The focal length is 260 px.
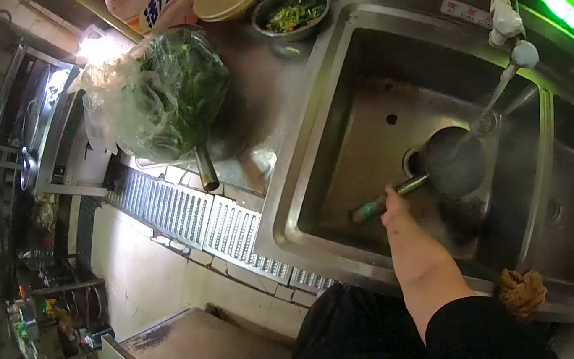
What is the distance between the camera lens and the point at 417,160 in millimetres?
679

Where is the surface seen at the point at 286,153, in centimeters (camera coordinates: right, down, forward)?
(-0.1, -5.4, 53.0)

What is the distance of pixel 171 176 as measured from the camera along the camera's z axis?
1514mm

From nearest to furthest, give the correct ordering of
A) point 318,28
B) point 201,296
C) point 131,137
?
1. point 131,137
2. point 318,28
3. point 201,296

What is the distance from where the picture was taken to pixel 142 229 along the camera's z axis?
5.100 feet

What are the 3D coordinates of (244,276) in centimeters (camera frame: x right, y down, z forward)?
(-24.1, 51.6, 132.5)

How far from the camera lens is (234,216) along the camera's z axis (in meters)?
1.42

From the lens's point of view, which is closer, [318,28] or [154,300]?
[318,28]

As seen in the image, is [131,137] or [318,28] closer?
[131,137]

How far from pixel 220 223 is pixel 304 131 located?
104.5 centimetres

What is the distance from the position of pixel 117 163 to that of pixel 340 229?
1.73m

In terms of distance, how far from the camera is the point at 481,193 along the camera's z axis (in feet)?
1.94

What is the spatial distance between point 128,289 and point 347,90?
1.91m

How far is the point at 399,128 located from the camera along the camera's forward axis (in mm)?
714

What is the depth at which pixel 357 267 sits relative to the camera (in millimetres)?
462

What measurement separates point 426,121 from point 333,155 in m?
0.32

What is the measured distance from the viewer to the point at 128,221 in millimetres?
1624

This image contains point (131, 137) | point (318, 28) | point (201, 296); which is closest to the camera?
point (131, 137)

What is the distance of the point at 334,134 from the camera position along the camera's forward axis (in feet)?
2.41

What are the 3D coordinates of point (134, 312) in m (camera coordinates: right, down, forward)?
(-1.157, 0.937, 1.485)

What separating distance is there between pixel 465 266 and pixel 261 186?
0.61 meters

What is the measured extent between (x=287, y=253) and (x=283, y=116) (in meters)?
0.30
